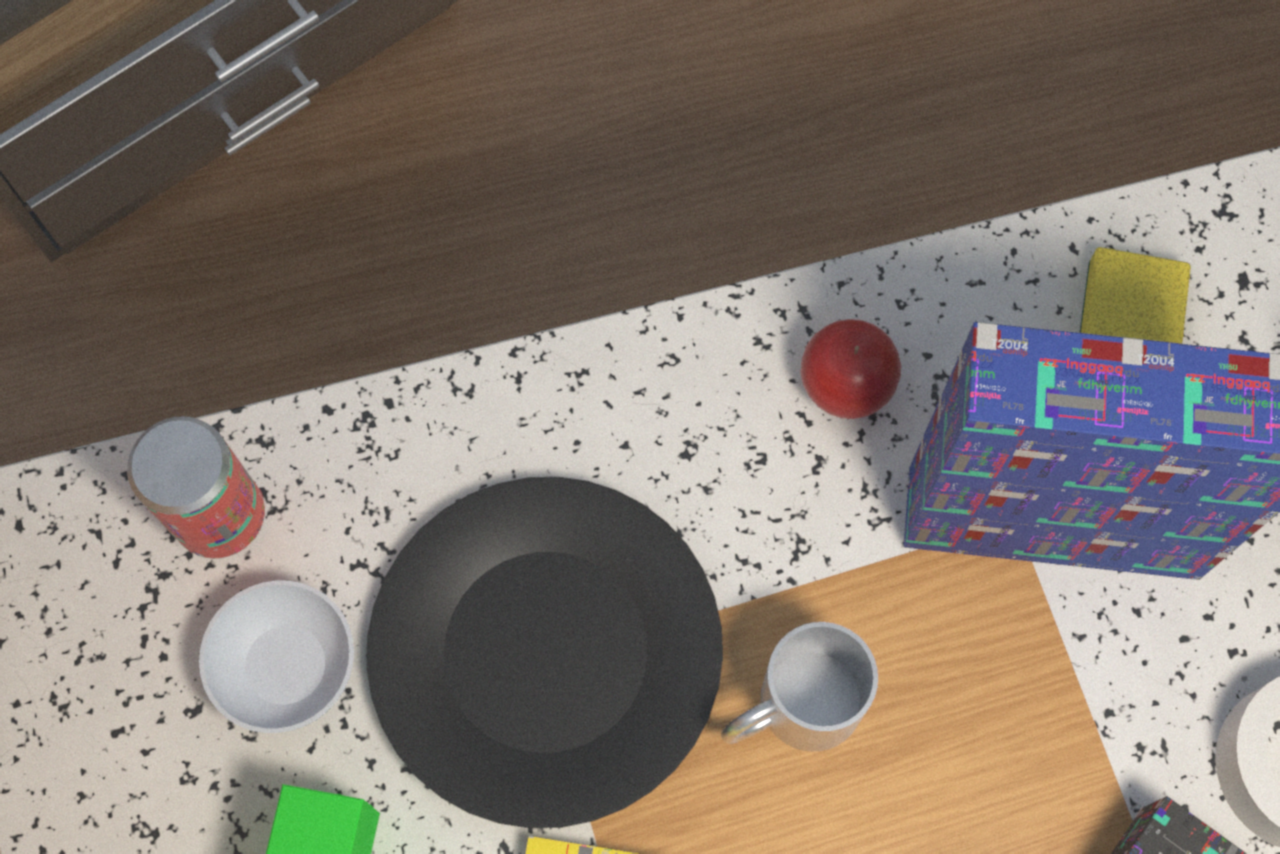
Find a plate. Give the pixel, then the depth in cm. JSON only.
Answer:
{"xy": [544, 652], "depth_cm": 126.0}

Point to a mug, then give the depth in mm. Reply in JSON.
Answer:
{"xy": [812, 689], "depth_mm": 1250}

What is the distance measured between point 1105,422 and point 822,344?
0.291 metres

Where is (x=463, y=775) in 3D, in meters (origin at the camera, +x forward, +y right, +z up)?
(1.225, -0.118, -0.232)

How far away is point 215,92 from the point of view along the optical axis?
80.31 inches

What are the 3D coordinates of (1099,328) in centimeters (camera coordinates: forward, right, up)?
(130.9, 32.7, 7.0)

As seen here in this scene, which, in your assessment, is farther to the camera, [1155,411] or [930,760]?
[930,760]

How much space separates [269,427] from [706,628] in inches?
13.60

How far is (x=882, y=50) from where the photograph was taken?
7.623 feet

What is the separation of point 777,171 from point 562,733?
1175mm

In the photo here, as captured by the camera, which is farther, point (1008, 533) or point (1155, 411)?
point (1008, 533)

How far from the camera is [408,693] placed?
1.244m

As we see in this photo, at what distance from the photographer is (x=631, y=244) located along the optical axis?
7.354 feet

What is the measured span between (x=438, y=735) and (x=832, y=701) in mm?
267

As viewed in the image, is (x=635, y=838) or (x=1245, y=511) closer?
(x=1245, y=511)

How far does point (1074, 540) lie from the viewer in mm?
1220

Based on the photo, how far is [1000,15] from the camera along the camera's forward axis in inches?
92.06

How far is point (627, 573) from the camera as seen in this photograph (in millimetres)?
1274

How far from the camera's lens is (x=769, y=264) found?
7.322 ft
